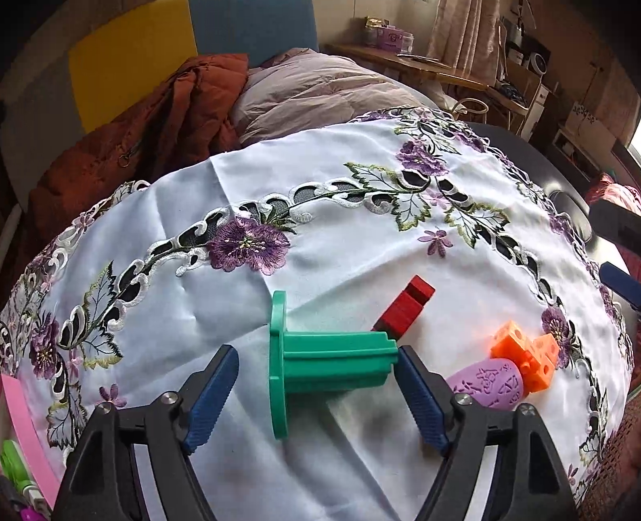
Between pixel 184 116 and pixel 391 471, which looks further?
pixel 184 116

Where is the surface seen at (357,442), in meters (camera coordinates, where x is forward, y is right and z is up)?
(0.106, 0.021, -0.096)

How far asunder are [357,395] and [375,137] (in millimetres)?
274

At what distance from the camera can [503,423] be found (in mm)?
53

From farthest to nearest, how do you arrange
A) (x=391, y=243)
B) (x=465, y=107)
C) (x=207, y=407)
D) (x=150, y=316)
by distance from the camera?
1. (x=465, y=107)
2. (x=391, y=243)
3. (x=150, y=316)
4. (x=207, y=407)

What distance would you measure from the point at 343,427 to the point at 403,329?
0.06 metres

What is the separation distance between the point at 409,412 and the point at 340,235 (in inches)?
5.08

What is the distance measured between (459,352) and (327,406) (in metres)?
0.09

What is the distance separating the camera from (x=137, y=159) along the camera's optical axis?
0.34m

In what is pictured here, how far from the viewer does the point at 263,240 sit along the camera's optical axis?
177mm

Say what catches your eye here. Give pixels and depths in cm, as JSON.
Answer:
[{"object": "green spool", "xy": [321, 361], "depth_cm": 10.2}]

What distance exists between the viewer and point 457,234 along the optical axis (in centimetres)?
19.0

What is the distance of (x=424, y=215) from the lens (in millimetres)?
200

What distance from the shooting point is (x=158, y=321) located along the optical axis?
0.14 m

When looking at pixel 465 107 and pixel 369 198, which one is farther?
pixel 465 107

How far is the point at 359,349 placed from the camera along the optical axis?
10.7cm

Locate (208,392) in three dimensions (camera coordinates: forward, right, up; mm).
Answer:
(75, -42, -48)

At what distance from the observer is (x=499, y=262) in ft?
0.58
